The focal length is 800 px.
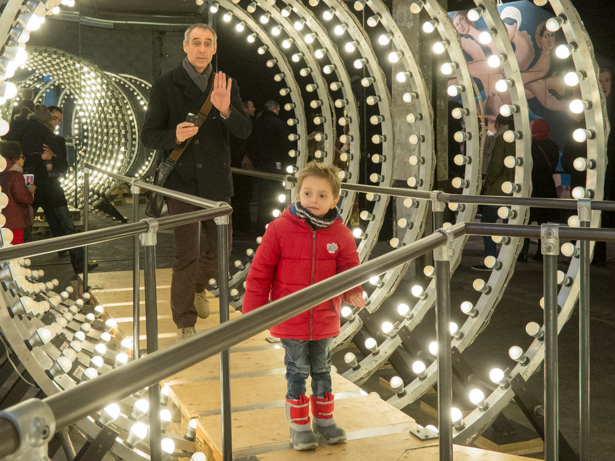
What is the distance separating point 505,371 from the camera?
436cm

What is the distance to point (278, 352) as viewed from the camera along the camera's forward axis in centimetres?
517

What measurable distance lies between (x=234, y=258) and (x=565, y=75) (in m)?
7.33

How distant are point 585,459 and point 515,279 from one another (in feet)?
24.2

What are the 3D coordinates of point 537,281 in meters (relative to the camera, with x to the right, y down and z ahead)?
(2.76, 0.61, 9.73)

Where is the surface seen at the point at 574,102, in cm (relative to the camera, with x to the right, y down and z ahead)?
(139, -67, 426)

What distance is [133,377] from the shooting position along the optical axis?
1125 millimetres

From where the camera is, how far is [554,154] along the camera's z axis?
1015cm

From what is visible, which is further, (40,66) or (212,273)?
(40,66)

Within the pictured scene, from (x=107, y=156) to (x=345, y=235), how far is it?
1042 cm

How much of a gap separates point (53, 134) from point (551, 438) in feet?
21.8

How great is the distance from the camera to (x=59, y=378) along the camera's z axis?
3511mm

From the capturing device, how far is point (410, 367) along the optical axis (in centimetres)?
532

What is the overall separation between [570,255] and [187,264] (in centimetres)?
227

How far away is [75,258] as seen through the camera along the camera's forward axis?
7.50 m

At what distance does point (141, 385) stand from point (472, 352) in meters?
5.67

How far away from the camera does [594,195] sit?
4.26m

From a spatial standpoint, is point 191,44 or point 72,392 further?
point 191,44

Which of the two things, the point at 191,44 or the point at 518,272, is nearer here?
the point at 191,44

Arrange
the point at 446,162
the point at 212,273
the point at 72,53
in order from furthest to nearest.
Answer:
the point at 446,162
the point at 72,53
the point at 212,273

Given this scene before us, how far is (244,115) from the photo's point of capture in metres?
5.02

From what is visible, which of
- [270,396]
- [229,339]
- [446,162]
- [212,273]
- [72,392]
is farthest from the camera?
[446,162]

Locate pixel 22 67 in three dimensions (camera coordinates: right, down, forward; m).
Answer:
(-4.55, -2.60, 12.61)
